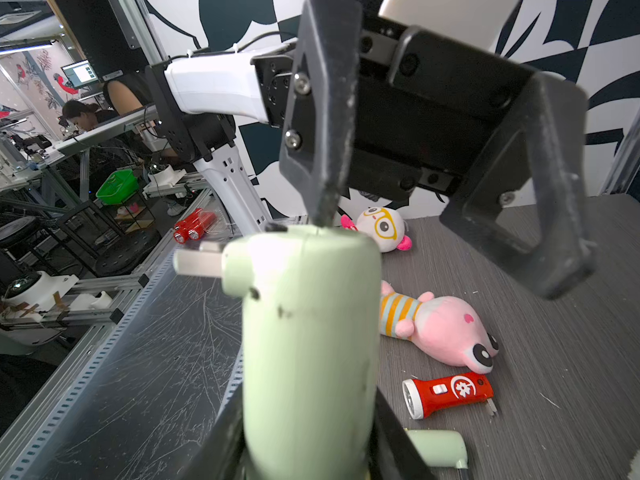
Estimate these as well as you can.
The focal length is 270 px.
[INFO] the pink plush located at (443,329) distance from viewpoint (cm): 40
[INFO] the red flashlight located at (449,395) distance from viewpoint (cm): 38
[INFO] the point at (158,393) distance from viewpoint (cm): 52
[INFO] the point at (224,123) distance from viewpoint (cm): 42
[INFO] the point at (83,49) distance from viewpoint (cm): 67
[INFO] the point at (77,310) distance from viewpoint (cm): 74
[INFO] depth at the point at (590,325) (cm): 44
[INFO] sensor-to-point at (246,183) distance (cm): 46
